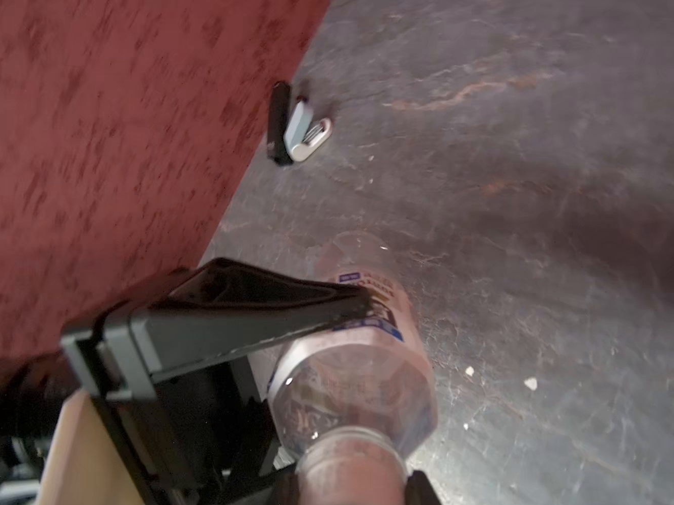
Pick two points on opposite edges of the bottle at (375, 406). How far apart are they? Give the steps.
Real span ~ 5.8 cm
Opposite edges: (275, 423), (435, 396)
Apparent span = sqrt((435 - 275)**2 + (423 - 396)**2) = 162 px
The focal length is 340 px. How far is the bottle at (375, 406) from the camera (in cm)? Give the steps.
Depth = focal length * real span / apparent span = 340 * 5.8 / 162 = 12.2 cm
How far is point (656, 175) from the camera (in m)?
0.252
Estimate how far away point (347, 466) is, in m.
0.086
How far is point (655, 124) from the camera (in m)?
0.258
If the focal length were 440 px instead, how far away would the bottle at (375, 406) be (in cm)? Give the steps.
Depth = focal length * real span / apparent span = 440 * 5.8 / 162 = 15.8 cm
